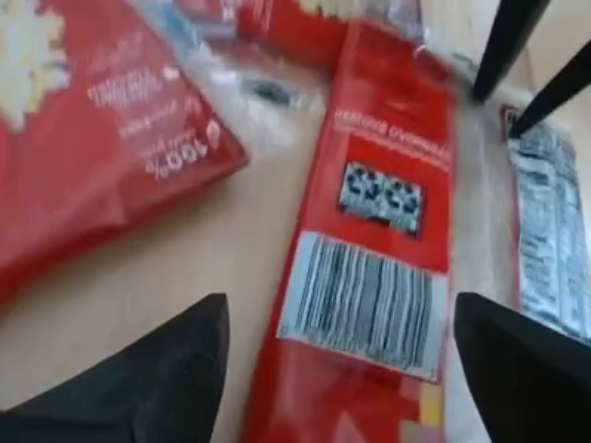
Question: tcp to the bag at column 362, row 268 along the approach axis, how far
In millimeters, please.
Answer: 14 millimeters

